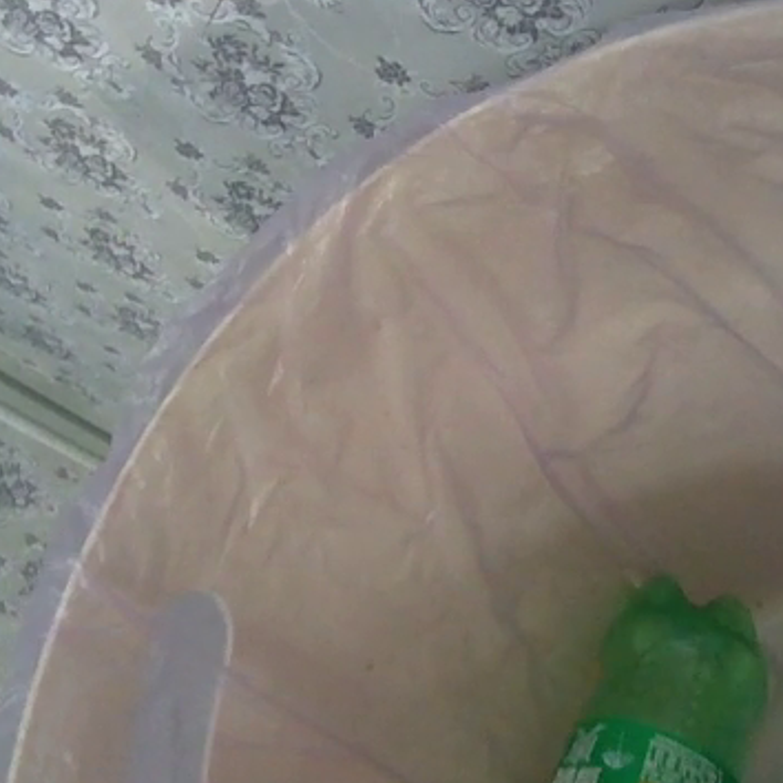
1. Is moving up or moving down in the wrist cam view what aims the gripper at the green bottle? Tell me briefly.
Should be down.
2. Forward distance along the approach axis, fingertips to the green bottle? Tell me briefly.
0.143 m more.
3. Measure how far the bin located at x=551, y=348 is from the gripper's fingertips. Tell me briefly.
0.188 m.
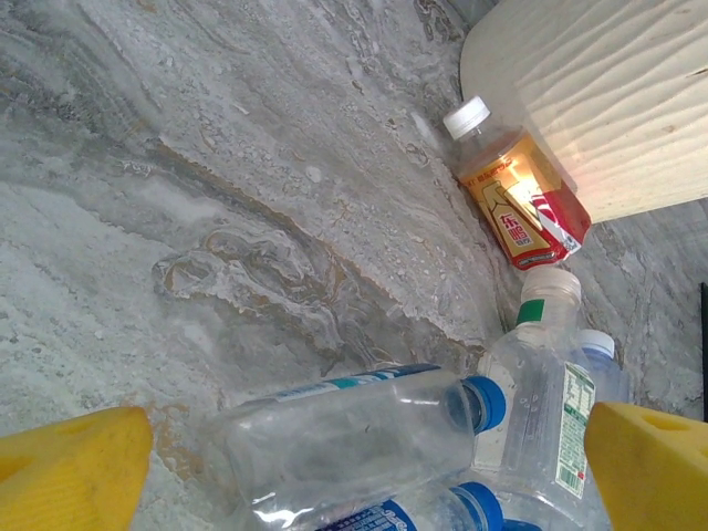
4. Forward distance along the approach axis, fingertips to the orange-red labelled bottle located at x=514, y=205? Tell me briefly.
0.224 m more.
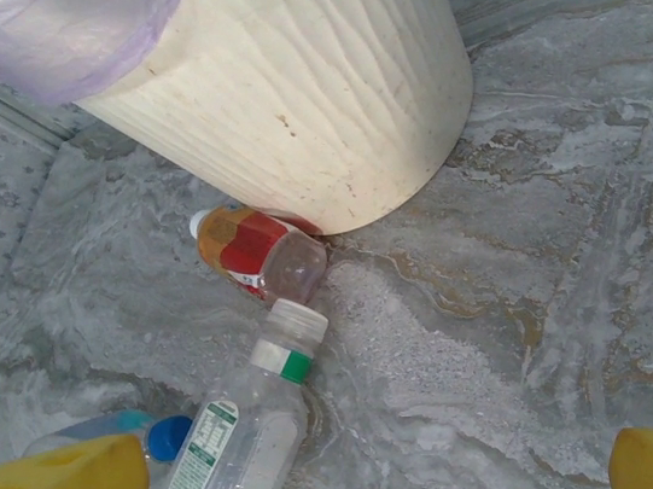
5. Forward distance along the approach axis, fingertips to the white-capped bottle? Tell me briefly.
0.140 m more.
